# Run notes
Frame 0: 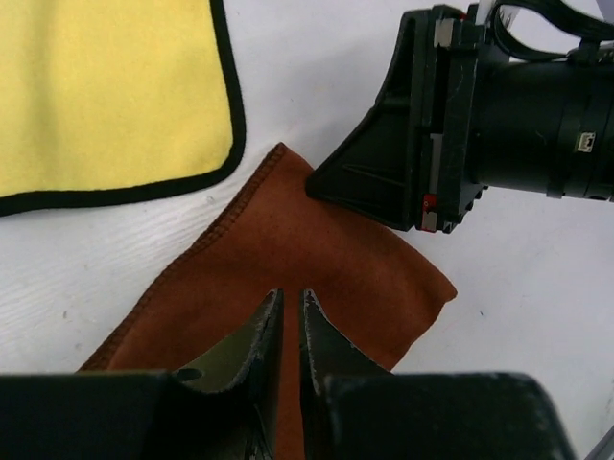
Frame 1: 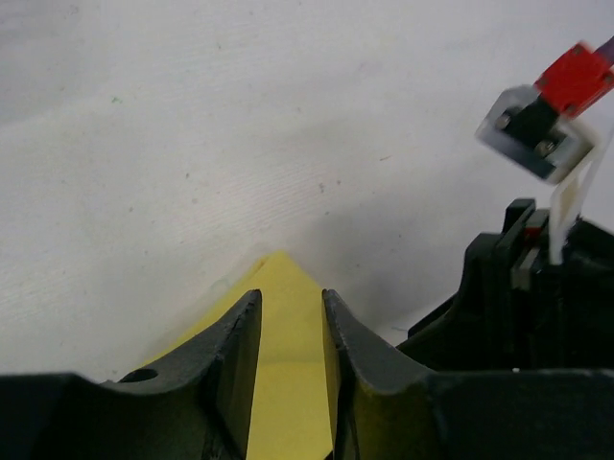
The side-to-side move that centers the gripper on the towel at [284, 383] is 1.2 cm to the left.
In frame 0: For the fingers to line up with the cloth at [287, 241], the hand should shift 0.7 cm to the left.
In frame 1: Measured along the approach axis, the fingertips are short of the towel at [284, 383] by 1.3 cm.
